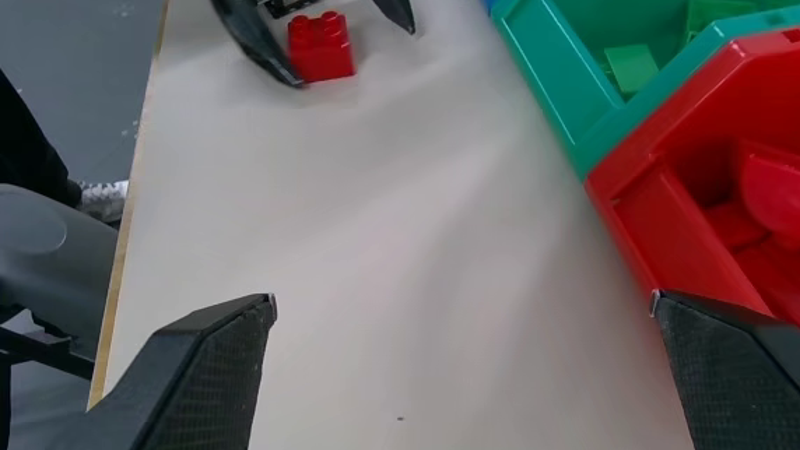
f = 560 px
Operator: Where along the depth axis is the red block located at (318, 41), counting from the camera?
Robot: As far as I can tell, the red block located at (318, 41) is 281 mm from the camera.
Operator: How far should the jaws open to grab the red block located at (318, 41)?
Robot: Measured across, the red block located at (318, 41) comes to 30 mm.
